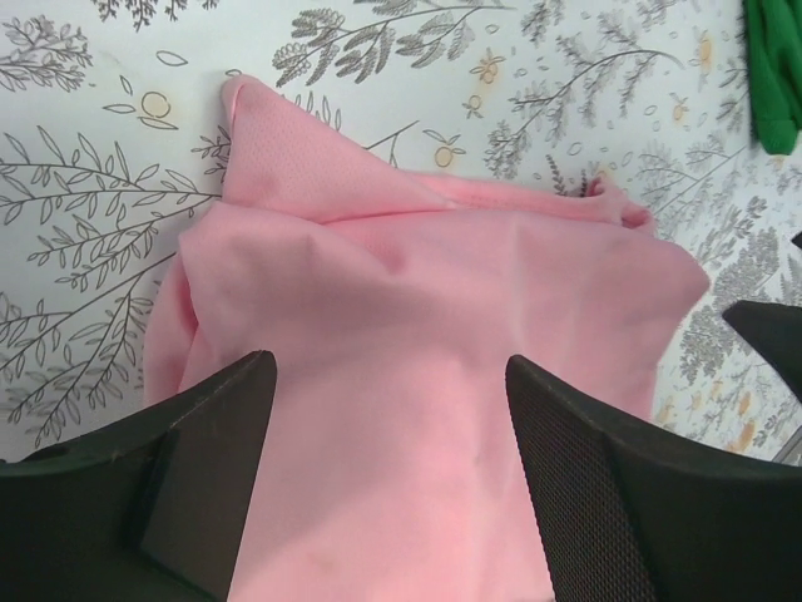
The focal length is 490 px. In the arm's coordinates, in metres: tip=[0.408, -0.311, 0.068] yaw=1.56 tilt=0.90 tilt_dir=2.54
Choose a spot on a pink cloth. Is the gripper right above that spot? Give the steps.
Pink cloth: pixel (391, 285)
Spot straight below the gripper: (336, 343)
Offset right in the image ≈ 0.013 m
Offset up in the image ≈ 0.022 m
Image right, in the arm's axes = (cos(yaw), sin(yaw)) = (cos(1.56), sin(1.56)) = (0.011, 1.000)
Image up, in the arm's axes = (-sin(yaw), cos(yaw)) = (-1.000, 0.011)
Move = offset right · image right + offset up · image up = 0.013 · (0.011, 1.000) + 0.022 · (-1.000, 0.011) = (-0.022, 0.013) m
Target = tip + move = (0.408, -0.311) + (-0.022, 0.013) = (0.386, -0.298) m
Distance to move = √((-0.022)² + 0.013²) = 0.026 m
Lined up (within 0.02 m)? 0.026 ≥ 0.02, so no
